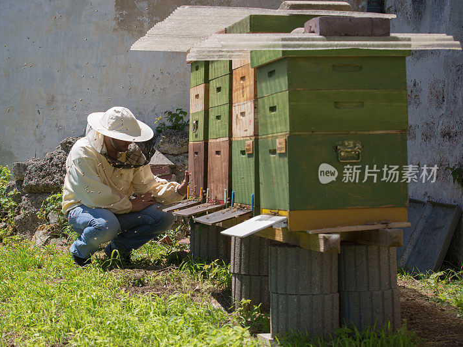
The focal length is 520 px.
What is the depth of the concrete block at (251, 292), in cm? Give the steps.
Opposite edges: (231, 291), (269, 291)
Actual size ≈ 24.0 cm
Size in the image = 269 - 231 = 38 px
Distance from the camera = focal length · actual size / size in the image = 520 · 24.0 / 38 = 328.4 cm
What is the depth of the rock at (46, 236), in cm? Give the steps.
Opposite edges: (34, 242), (58, 225)
Actual size ≈ 32.4 cm
Size in the image = √((58 - 34)² + (242 - 225)²) = 29 px
Distance from the camera = focal length · actual size / size in the image = 520 · 32.4 / 29 = 581.0 cm
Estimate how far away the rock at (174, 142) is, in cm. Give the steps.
Opposite edges: (155, 142), (188, 142)
Actual size ≈ 37.5 cm
Size in the image = 188 - 155 = 33 px
Distance from the camera = focal length · actual size / size in the image = 520 · 37.5 / 33 = 590.9 cm
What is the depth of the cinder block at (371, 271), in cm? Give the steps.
Opposite edges: (338, 268), (396, 268)
Actual size ≈ 30.8 cm
Size in the image = 396 - 338 = 58 px
Distance from the camera = focal length · actual size / size in the image = 520 · 30.8 / 58 = 276.1 cm
